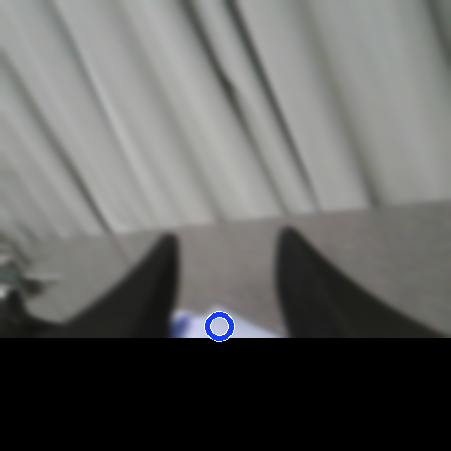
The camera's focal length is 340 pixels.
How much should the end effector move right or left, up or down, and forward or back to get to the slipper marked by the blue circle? 0.6 centimetres to the left, 12.9 centimetres down and 9.5 centimetres forward from the fingertips.
